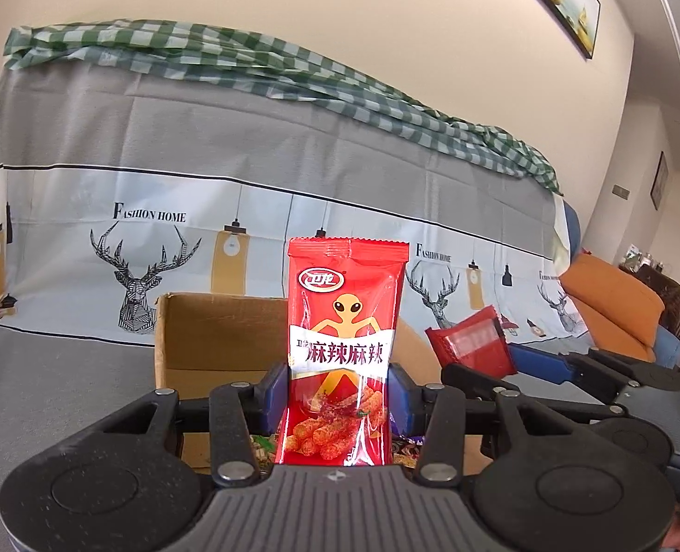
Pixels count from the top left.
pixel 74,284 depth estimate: 16.2 in
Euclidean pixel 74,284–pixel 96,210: 4.8 in
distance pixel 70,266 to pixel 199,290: 8.9 in
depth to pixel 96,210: 17.4 in
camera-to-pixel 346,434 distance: 5.4 in
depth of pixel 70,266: 16.2 in
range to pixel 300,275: 6.1 in
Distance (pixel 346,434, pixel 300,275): 2.9 in
